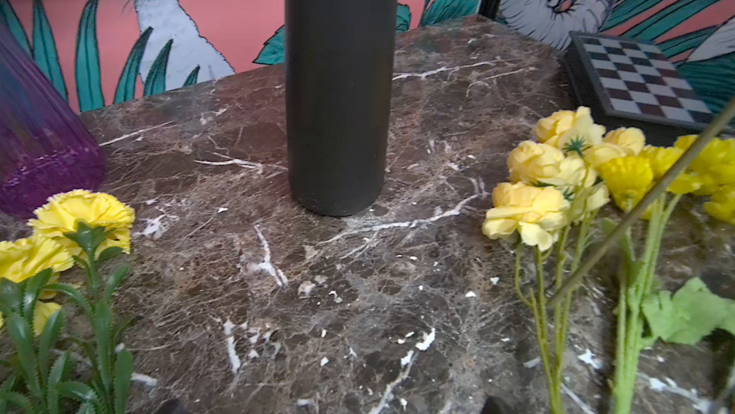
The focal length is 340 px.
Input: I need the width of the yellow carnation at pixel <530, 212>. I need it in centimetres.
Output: 6.0 cm
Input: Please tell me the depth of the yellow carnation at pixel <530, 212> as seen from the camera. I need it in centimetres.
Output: 27.6 cm
